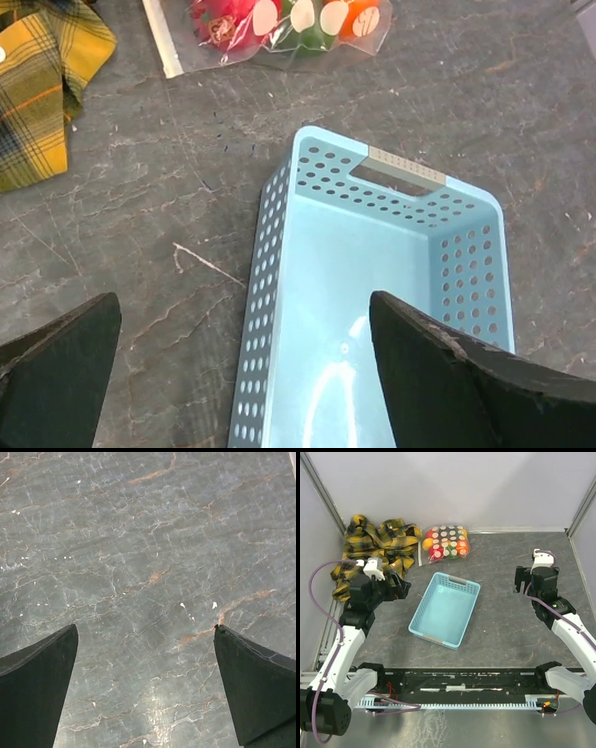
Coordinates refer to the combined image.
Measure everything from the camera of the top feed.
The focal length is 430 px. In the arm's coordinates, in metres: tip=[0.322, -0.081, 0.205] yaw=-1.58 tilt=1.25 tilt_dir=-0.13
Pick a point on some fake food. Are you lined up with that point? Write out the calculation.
Fake food: pixel (270, 6)
Where the gripper would land if it went straight down: (154, 353)
Offset right in the image: about 0.065 m
Offset up in the image: about 0.279 m
Image right, in the arm's axes = (cos(yaw), sin(yaw)) = (cos(-1.58), sin(-1.58)) = (-0.009, -1.000)
Image up, in the arm's axes = (-sin(yaw), cos(yaw)) = (1.000, -0.009)
Move = offset right * image right + offset up * image up = 0.065 * (-0.009, -1.000) + 0.279 * (1.000, -0.009) = (0.278, -0.068) m
Target = tip + move = (0.322, -0.081) + (0.278, -0.068) = (0.600, -0.149) m
Distance to move = sqrt(0.278^2 + (-0.068)^2) = 0.286 m
Lined up (within 0.02 m)? 0.286 >= 0.02, so no
